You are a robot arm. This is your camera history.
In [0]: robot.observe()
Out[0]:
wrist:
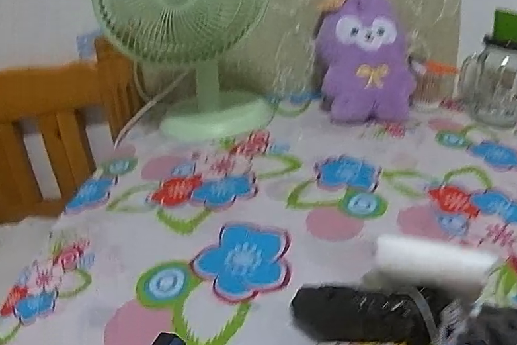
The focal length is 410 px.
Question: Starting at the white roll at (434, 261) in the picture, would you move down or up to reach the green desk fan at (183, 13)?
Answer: up

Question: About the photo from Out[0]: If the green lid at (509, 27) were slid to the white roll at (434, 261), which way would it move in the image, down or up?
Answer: down

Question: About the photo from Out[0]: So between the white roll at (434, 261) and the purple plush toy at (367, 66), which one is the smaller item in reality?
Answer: the white roll

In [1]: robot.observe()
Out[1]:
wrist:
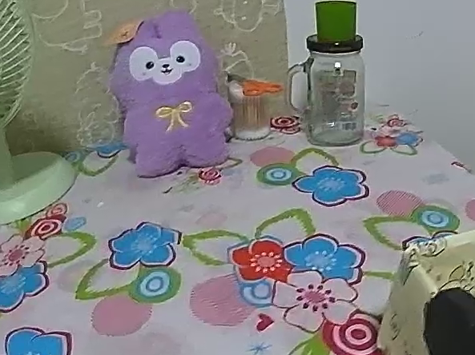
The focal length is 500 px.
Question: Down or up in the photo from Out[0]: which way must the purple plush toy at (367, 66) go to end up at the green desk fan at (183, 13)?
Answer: up

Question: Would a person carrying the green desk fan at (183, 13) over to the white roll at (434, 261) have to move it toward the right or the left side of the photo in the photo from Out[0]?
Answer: right

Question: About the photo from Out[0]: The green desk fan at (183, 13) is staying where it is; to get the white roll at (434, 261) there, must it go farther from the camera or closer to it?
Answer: farther

